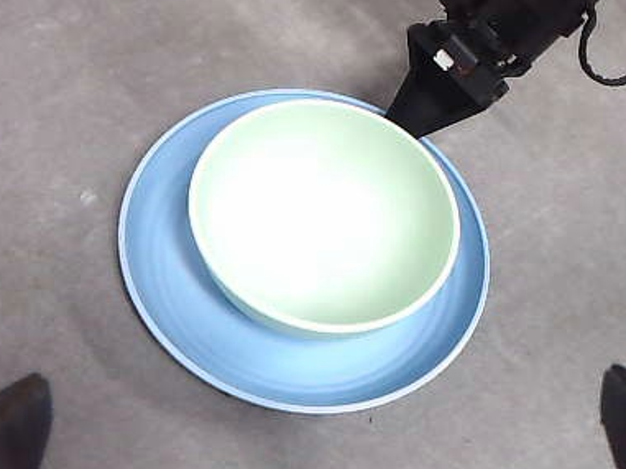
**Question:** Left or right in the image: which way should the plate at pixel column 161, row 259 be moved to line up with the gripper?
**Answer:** Right

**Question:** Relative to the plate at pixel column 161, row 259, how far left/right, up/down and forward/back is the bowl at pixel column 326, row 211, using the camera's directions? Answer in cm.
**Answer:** Right 8.5 cm / up 2.5 cm / forward 3.6 cm

